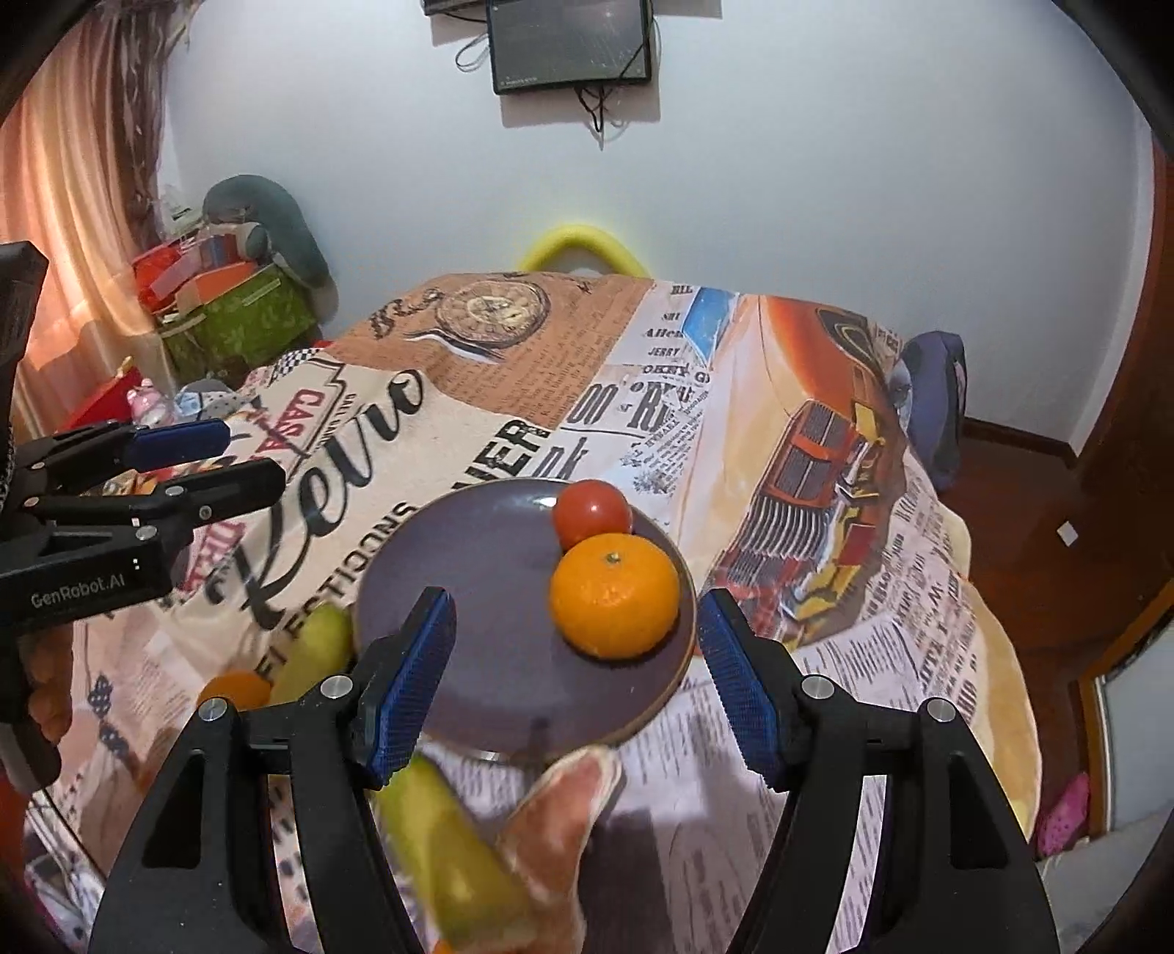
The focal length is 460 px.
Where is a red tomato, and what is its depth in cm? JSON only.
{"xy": [591, 512], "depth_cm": 25.8}
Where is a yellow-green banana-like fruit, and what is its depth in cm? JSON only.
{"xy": [448, 852], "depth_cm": 12.7}
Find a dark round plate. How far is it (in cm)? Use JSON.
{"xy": [478, 573], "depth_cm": 27.2}
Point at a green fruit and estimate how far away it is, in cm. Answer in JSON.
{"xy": [316, 650], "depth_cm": 19.9}
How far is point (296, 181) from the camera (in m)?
1.052
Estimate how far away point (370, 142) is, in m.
0.964
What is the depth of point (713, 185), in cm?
93.5
